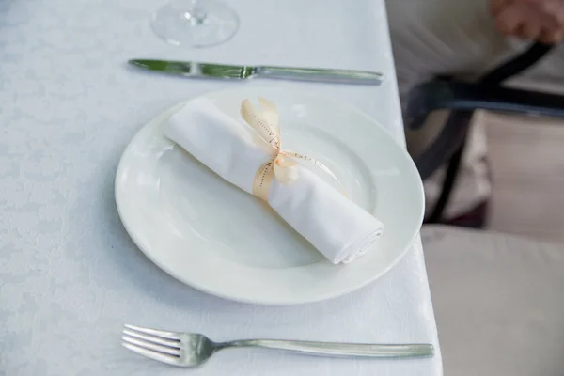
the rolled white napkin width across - 4.4 centimetres
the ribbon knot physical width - 4.1 centimetres
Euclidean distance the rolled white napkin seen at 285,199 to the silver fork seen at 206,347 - 12.5 centimetres
